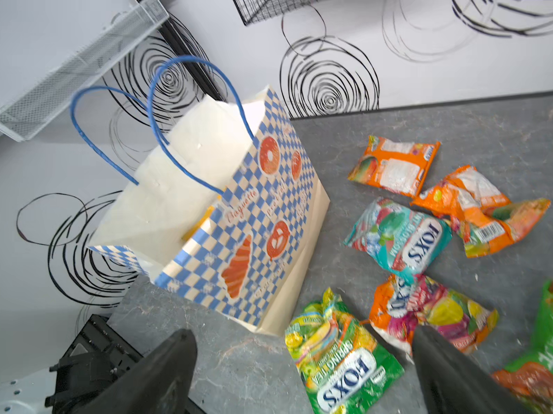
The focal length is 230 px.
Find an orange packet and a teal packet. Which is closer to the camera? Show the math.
Orange packet: at (392, 166), depth ≈ 47.3 cm
Teal packet: at (401, 236), depth ≈ 37.6 cm
Comparison: 37.6 < 47.3
Closer to the camera: teal packet
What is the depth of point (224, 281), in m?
0.26
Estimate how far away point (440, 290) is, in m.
0.32
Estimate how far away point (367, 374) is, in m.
0.31
